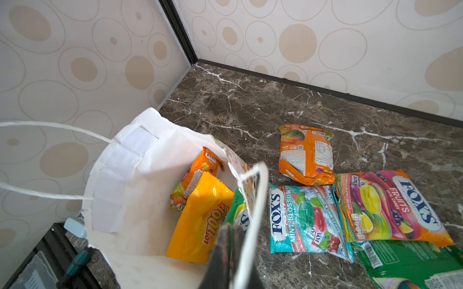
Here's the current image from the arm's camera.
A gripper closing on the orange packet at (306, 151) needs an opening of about 4.6 in.
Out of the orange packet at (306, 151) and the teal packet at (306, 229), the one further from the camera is the orange packet.
